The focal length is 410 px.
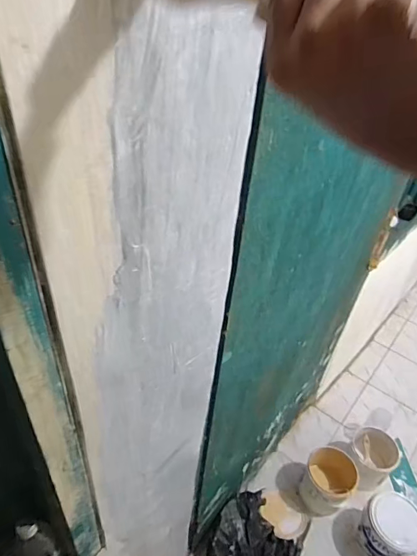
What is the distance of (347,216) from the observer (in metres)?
0.905

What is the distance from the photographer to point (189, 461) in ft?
2.814

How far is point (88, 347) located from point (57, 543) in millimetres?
422

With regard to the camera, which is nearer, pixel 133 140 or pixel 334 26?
pixel 334 26

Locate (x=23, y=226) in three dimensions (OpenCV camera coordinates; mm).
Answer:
(-137, -38, 300)

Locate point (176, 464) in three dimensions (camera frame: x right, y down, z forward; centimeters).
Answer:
(-6.3, 37.0, 80.8)

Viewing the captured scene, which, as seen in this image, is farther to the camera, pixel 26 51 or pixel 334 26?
pixel 26 51

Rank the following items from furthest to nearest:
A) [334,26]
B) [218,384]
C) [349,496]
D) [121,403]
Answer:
[349,496] → [218,384] → [121,403] → [334,26]

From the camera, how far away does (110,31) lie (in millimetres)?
268

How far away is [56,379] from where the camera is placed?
411mm

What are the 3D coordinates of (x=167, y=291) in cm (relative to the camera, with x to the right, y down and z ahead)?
(-4.7, 1.5, 46.2)

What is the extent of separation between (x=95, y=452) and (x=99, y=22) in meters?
0.492

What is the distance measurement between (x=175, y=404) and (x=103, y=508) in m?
0.213

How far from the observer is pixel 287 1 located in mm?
208

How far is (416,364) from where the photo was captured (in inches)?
88.62

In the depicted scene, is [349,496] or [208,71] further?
[349,496]

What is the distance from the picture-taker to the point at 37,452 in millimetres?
460

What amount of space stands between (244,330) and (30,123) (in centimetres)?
56.8

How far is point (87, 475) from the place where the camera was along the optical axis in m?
0.560

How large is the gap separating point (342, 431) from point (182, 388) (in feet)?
5.122

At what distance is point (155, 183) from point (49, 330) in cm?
16.5

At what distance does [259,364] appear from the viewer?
0.941 meters

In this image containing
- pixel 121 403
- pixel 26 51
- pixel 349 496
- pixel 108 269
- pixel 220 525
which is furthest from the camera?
pixel 349 496
